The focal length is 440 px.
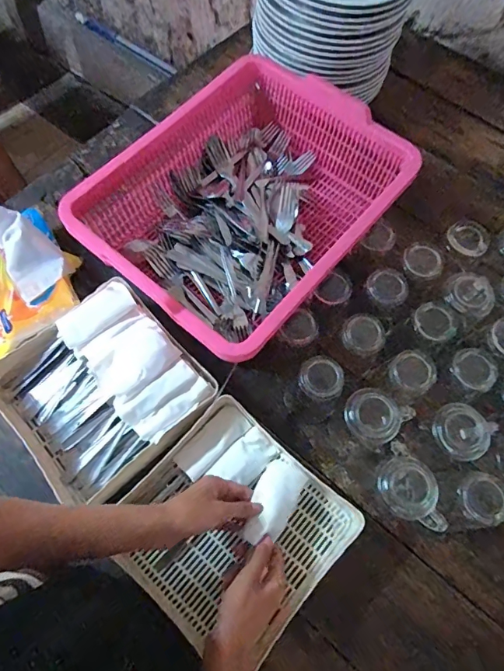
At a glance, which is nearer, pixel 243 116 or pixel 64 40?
pixel 243 116

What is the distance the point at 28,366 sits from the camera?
1.828 ft

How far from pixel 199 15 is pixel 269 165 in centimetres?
93.0

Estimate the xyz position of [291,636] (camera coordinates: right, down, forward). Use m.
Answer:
(0.044, 0.341, 0.494)

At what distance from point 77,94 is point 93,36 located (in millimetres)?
247

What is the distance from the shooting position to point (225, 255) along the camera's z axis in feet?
2.025

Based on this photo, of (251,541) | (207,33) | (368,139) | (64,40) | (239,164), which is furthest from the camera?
(64,40)

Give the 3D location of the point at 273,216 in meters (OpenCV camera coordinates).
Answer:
(0.030, -0.166, 0.606)

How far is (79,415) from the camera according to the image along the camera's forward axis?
20.58 inches

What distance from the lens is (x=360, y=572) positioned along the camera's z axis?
1.691ft

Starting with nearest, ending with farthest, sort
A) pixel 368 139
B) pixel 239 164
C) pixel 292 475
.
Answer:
pixel 292 475, pixel 368 139, pixel 239 164

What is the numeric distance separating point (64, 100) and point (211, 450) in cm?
179.9

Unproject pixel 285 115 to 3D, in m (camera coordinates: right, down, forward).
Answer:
(0.052, -0.338, 0.669)

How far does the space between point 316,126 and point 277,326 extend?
0.354 m

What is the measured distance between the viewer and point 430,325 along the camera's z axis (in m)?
0.528

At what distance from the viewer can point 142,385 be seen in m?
0.505

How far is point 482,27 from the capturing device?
2.704ft

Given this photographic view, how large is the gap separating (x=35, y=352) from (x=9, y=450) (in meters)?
0.124

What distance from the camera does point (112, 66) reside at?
5.359ft

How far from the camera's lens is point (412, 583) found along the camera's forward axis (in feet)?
1.638

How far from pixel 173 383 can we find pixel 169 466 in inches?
4.08

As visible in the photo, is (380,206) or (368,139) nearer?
(380,206)

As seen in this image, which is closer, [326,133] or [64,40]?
[326,133]
